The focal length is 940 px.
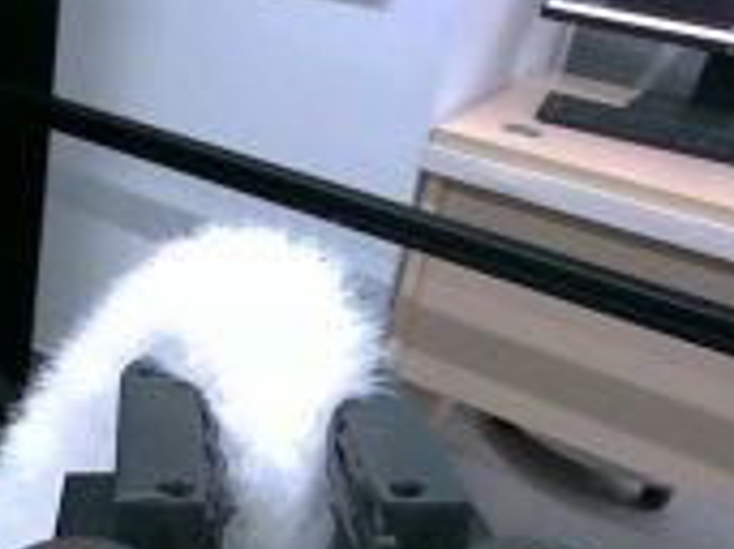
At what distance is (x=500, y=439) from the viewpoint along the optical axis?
2023 mm

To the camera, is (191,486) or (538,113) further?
(538,113)

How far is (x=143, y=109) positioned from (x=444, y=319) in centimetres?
59.9

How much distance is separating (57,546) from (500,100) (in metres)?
1.52

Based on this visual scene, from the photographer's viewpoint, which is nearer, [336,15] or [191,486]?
[191,486]

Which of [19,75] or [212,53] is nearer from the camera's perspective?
[19,75]

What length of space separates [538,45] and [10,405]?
3.584 ft

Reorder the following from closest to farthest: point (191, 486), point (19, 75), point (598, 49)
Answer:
point (191, 486)
point (19, 75)
point (598, 49)

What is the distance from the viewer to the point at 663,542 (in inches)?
71.31

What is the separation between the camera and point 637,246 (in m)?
1.31

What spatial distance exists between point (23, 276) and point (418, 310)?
2.082ft

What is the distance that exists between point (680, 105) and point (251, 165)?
80.3 cm

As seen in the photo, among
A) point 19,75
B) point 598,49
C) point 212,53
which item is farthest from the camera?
point 598,49

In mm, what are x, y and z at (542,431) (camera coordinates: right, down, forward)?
(257, 239, 1474)

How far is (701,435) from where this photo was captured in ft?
4.55

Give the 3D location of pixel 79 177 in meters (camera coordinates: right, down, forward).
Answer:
(-0.521, -0.179, 1.656)

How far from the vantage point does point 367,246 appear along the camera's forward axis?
1474mm

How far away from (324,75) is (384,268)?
30.3 centimetres

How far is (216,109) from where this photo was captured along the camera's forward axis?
4.887 ft

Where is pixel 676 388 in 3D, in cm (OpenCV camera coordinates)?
(41.2, 16.0, 138.1)

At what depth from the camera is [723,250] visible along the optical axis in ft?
4.13

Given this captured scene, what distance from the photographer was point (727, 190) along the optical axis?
1.32 m

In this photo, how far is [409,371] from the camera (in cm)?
153.3
